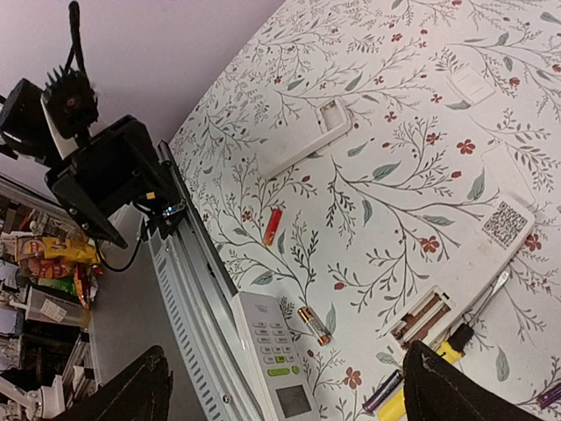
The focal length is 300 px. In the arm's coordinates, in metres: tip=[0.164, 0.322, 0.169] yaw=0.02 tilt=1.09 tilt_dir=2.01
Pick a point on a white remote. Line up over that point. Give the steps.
White remote: pixel (279, 385)
Spot straight below the gripper: (412, 349)
Error right in the image ≈ -0.104 m
Error up in the image ≈ -0.022 m
Image right, in the arm's axes = (cos(yaw), sin(yaw)) = (cos(0.02), sin(0.02)) = (1.000, 0.020)
Image up, in the arm's axes = (-sin(yaw), cos(yaw)) = (-0.020, 1.000)
Move = error right × image right + error up × image up = -0.104 × (1.000, 0.020) + (-0.022) × (-0.020, 1.000) = (-0.104, -0.024) m
New position = tip + move = (0.164, 0.322) + (-0.104, -0.024) = (0.060, 0.298) m
Length of the move = √((-0.104)² + (-0.024)²) = 0.107 m
Lined up already (within 0.02 m)? 0.107 ≥ 0.02, so no
